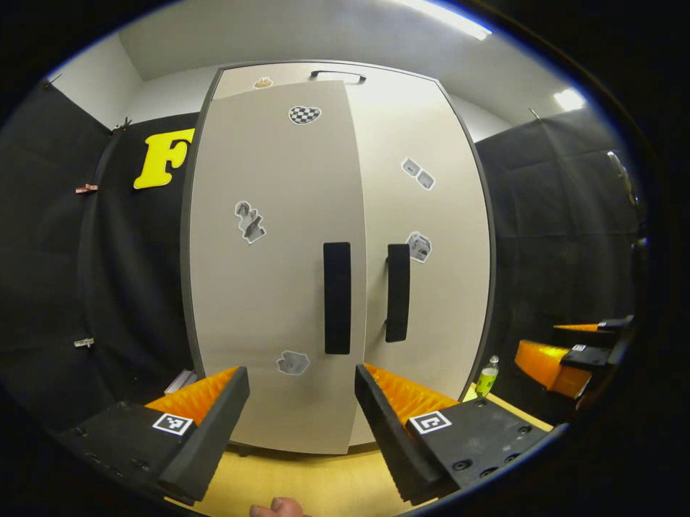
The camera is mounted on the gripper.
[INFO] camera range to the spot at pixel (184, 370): 47.2 cm
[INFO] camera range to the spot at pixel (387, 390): 10.8 cm
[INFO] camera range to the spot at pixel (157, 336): 63.8 cm
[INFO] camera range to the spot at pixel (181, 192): 70.0 cm
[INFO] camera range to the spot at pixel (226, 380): 11.1 cm
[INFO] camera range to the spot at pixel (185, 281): 26.7 cm
